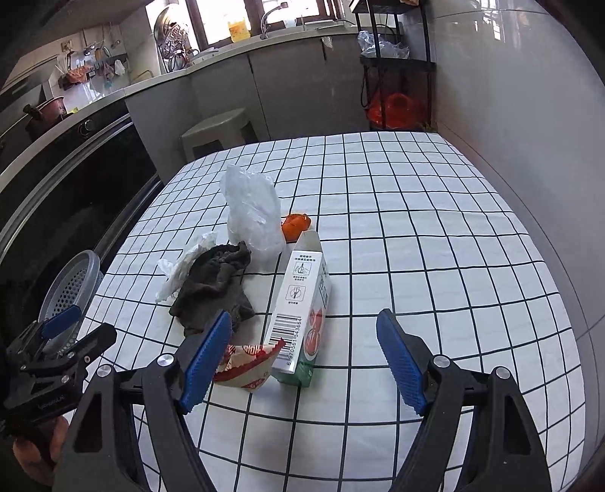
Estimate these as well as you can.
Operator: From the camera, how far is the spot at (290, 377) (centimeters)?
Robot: 13.8 centimeters
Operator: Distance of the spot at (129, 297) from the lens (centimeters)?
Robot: 26.5 centimeters
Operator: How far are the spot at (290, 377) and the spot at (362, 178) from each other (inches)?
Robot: 11.9 inches
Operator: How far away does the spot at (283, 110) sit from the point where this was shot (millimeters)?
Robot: 1001 millimeters
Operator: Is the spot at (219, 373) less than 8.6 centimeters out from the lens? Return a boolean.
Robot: false
